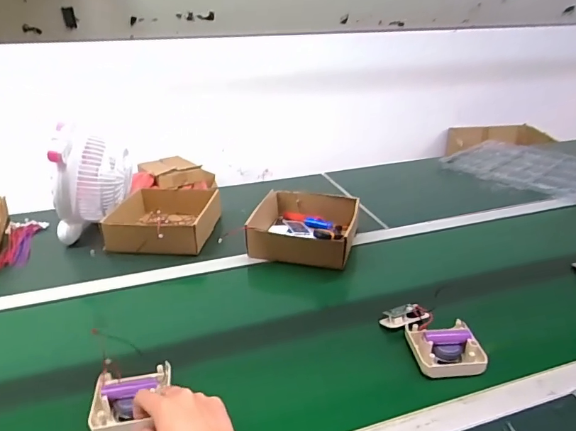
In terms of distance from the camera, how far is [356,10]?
316 millimetres

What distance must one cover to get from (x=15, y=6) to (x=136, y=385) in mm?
439

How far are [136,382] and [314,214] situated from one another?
55.6 cm

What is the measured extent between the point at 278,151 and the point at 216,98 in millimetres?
457

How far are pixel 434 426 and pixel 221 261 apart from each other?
1.662 ft

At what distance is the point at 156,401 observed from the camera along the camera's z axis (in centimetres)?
47.5

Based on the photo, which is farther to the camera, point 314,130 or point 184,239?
point 314,130

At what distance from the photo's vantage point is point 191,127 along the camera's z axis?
2461mm

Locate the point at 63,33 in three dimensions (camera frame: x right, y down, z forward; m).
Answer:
(-0.139, -0.112, 0.267)

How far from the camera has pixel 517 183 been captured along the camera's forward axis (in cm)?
117.3

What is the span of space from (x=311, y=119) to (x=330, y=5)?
2196mm

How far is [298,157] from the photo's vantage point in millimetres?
2530

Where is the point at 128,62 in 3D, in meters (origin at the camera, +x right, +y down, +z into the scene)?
(-0.850, -0.816, 2.299)

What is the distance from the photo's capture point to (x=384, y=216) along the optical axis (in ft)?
4.80

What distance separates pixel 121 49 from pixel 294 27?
2272 millimetres

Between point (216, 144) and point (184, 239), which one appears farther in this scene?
point (216, 144)

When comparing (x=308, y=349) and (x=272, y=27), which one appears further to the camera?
(x=308, y=349)

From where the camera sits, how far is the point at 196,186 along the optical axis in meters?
2.17

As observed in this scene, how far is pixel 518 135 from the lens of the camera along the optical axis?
2442 mm

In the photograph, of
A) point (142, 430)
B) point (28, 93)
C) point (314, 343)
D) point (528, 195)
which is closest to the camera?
point (142, 430)

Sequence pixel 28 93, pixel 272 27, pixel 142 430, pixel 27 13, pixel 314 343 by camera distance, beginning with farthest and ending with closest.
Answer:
pixel 28 93 → pixel 314 343 → pixel 142 430 → pixel 272 27 → pixel 27 13

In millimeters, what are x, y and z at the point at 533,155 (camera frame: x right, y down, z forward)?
(749, -183, 1321)

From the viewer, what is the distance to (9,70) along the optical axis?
2.15m
